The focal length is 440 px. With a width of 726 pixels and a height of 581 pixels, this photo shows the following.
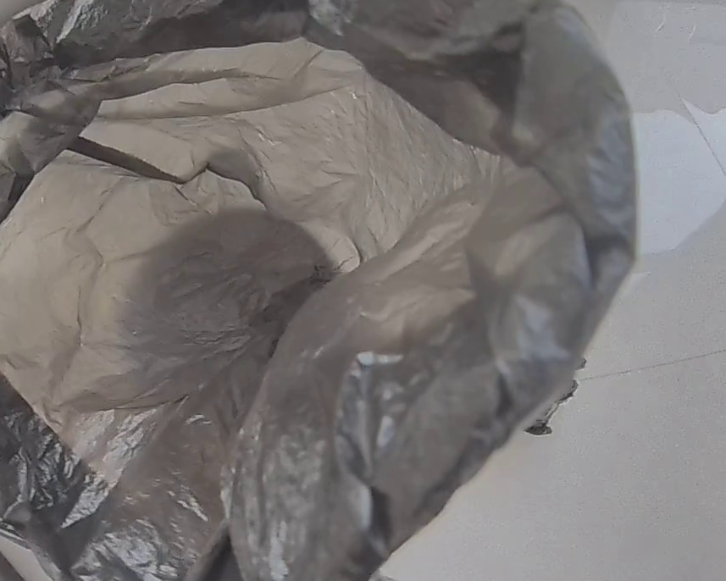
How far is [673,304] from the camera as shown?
1.877 ft

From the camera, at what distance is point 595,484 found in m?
0.50

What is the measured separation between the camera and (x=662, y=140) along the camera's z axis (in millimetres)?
674

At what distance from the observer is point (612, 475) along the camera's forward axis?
50.2cm

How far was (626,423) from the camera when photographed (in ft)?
1.72

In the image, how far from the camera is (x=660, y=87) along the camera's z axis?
0.72 metres

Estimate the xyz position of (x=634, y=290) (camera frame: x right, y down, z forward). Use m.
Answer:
(0.385, 0.004, 0.584)

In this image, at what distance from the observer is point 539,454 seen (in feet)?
1.72

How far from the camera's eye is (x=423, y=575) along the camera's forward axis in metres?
0.48

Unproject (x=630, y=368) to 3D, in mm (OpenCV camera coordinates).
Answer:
(358, 105, 548)

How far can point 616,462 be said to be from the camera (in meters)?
0.51

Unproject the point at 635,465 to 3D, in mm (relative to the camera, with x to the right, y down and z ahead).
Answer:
(350, 219, 503)
